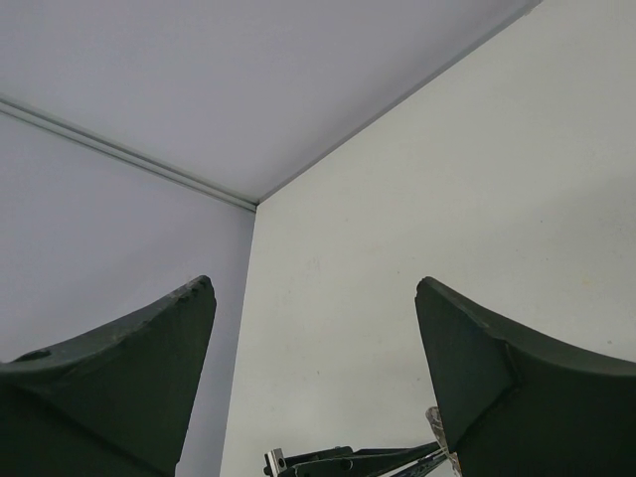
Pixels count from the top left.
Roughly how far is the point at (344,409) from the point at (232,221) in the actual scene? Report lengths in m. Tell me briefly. The distance of the point at (344,409) from the point at (232,221) is about 0.612 m.
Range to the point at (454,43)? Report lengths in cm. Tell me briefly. The point at (454,43) is at a depth of 58.2 cm.
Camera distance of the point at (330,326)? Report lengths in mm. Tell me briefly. Relative to the camera, the point at (330,326) sits at a depth of 624 mm.
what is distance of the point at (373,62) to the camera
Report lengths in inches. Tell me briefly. The camera is separated from the point at (373,62) by 24.7 in.
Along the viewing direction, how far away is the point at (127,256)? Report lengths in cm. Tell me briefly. The depth of the point at (127,256) is 81.7 cm.
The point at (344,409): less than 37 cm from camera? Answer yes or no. no
